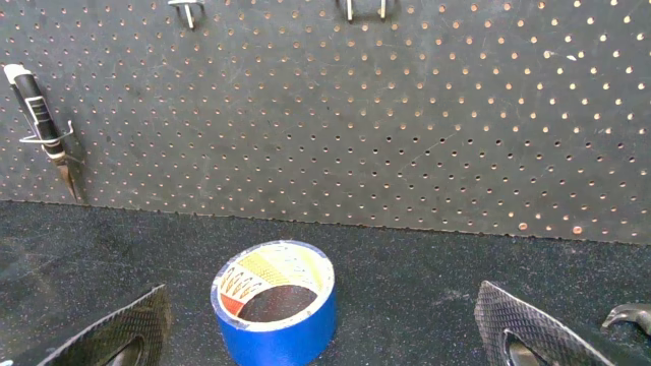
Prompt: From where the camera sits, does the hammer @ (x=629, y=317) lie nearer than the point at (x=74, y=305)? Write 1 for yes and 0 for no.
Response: 1

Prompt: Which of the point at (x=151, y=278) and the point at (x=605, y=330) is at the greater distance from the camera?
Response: point at (x=151, y=278)

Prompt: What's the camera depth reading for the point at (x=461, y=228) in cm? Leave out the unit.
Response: 35.9

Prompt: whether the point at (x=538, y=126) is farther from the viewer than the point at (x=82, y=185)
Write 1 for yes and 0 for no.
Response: 0

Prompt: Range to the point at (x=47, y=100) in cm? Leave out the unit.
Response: 38.7

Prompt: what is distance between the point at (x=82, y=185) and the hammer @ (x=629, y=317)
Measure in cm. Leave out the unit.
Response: 58.7

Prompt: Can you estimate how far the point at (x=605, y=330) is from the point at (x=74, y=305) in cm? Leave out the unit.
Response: 44.5

